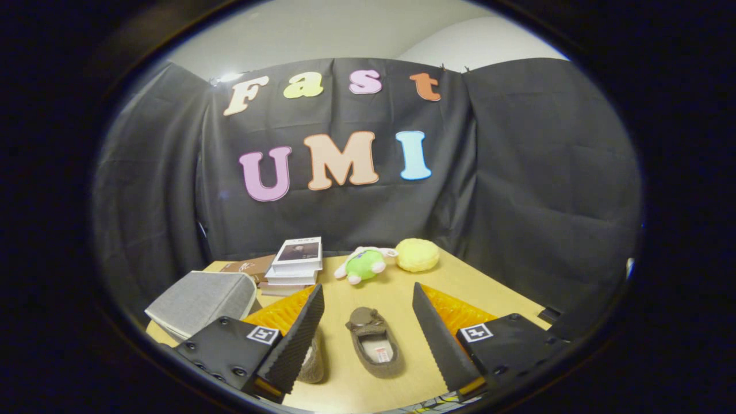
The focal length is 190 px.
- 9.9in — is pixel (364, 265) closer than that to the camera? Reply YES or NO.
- NO
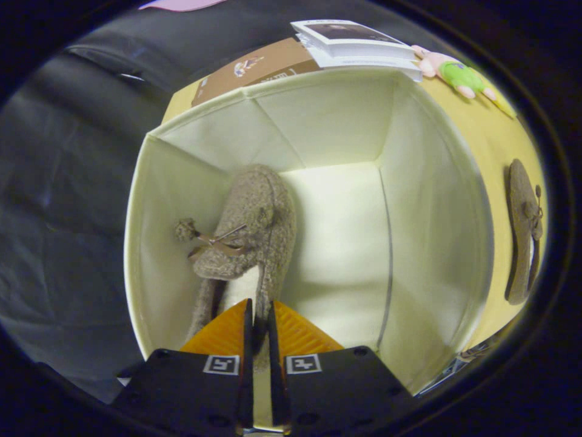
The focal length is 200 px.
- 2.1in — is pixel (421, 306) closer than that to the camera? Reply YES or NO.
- NO
